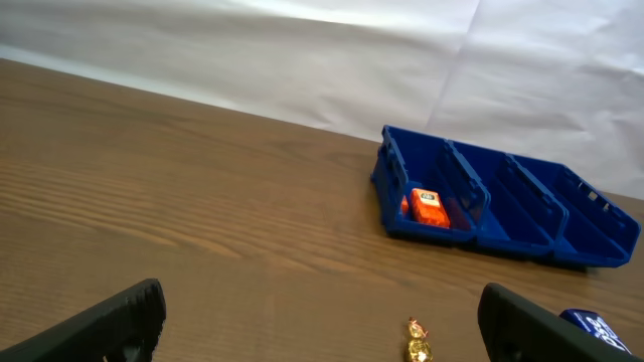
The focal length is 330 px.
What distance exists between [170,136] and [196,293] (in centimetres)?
28.5

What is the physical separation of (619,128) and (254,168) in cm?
65.6

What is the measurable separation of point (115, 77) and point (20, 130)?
21.6 cm

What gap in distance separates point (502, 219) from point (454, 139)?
0.631ft

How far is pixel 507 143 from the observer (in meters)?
0.61

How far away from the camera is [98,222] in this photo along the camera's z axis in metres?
0.32

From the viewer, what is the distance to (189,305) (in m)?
0.27

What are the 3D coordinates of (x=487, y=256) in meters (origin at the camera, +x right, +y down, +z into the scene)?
(0.214, 0.093, 0.402)

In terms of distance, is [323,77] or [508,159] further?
[323,77]

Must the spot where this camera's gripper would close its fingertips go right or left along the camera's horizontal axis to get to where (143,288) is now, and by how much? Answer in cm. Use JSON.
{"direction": "left", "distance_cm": 4.8}

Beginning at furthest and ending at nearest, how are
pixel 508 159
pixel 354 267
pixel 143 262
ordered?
pixel 508 159
pixel 354 267
pixel 143 262

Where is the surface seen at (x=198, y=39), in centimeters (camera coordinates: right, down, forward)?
(-19.6, -24.0, 54.7)

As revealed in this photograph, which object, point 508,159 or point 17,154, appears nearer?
point 17,154

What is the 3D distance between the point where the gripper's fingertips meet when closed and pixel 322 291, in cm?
22.0

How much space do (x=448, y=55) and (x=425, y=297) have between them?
1.294 ft

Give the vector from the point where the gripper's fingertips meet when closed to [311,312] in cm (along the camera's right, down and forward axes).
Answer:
(-0.3, 7.8, 18.8)

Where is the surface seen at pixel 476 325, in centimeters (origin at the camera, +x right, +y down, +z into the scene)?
(15.4, 13.7, 30.9)

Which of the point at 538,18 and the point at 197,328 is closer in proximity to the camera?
the point at 197,328

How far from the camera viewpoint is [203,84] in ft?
1.93

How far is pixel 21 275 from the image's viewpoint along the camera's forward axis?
0.26 metres

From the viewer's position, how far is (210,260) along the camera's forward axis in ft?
1.01

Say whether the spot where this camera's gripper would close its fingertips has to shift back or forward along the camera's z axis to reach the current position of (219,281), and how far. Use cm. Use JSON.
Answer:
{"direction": "forward", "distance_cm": 19.4}

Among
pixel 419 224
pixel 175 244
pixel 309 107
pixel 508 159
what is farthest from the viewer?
pixel 309 107

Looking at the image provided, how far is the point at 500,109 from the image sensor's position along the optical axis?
1.877 ft

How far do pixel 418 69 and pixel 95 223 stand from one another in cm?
50.3

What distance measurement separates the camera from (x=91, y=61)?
0.58 m

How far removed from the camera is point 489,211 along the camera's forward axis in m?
0.49
